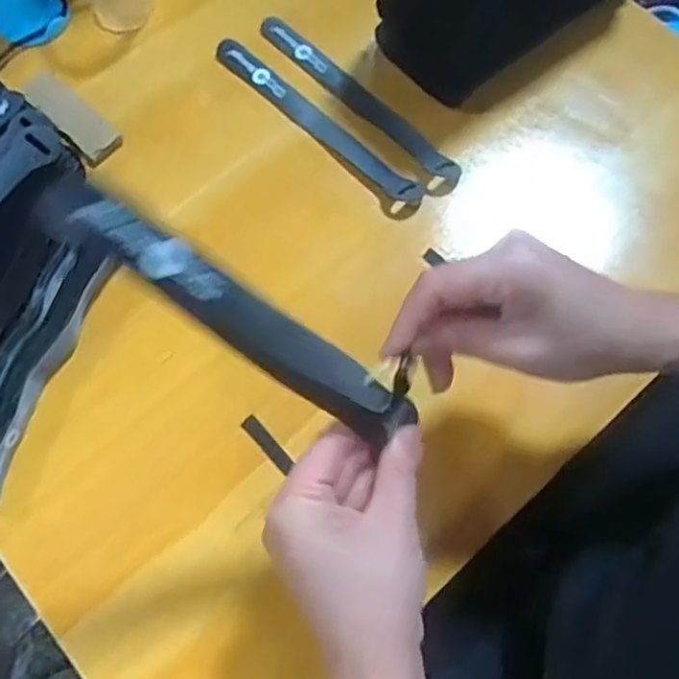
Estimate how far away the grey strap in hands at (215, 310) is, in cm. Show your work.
Endpoints: (44, 190), (403, 423)
Actual span ≈ 17.2 cm
Span in pixels = √((403 − 44)² + (423 − 190)²) = 428 px
Focal length ≈ 700 px
Depth = focal length × actual span ÷ span in pixels = 700 × 17.2 ÷ 428 = 28.1 cm
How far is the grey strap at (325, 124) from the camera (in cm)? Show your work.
Endpoints: (217, 47), (418, 204)
Actual span ≈ 18.3 cm
Span in pixels = √((418 − 217)² + (204 − 47)²) = 255 px
Depth = focal length × actual span ÷ span in pixels = 700 × 18.3 ÷ 255 = 50.2 cm
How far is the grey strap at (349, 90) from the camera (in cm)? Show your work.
Endpoints: (263, 21), (457, 179)
Actual span ≈ 18.1 cm
Span in pixels = √((457 − 263)² + (179 − 21)²) = 250 px
Depth = focal length × actual span ÷ span in pixels = 700 × 18.1 ÷ 250 = 50.7 cm
